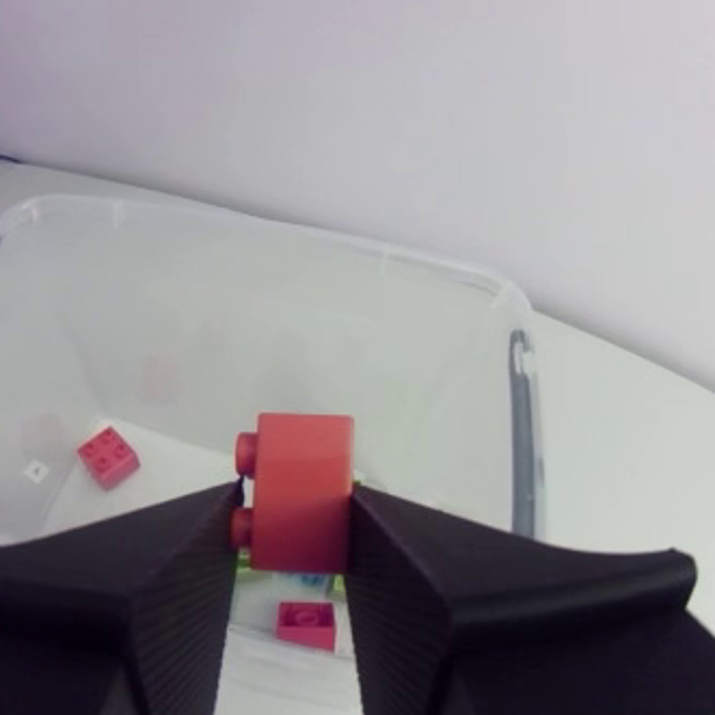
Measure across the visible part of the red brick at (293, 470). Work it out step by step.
Actual size ≈ 3.1 cm
Opposite edges: (286, 570), (298, 415)
Size in pixels = √((298 − 286)² + (570 − 415)²) = 155 px
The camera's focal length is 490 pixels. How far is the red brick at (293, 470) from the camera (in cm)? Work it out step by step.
Depth = focal length × actual size ÷ size in pixels = 490 × 3.1 ÷ 155 = 9.8 cm
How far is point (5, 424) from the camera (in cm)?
26.0
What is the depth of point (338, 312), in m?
0.250
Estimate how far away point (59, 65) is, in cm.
51.0
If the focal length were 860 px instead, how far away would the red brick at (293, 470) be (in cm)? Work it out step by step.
Depth = focal length × actual size ÷ size in pixels = 860 × 3.1 ÷ 155 = 17.2 cm
